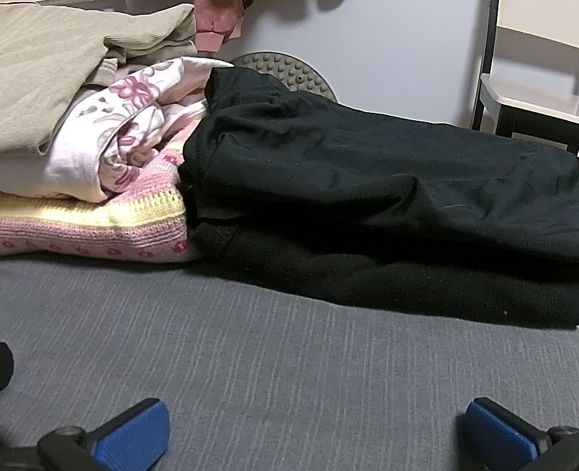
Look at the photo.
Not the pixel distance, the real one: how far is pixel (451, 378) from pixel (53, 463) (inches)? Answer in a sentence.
It comes to 5.3 inches.

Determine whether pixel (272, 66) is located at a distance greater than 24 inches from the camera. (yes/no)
Yes

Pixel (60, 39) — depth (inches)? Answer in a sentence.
It's 10.0 inches away.

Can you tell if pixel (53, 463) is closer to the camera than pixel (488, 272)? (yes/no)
Yes

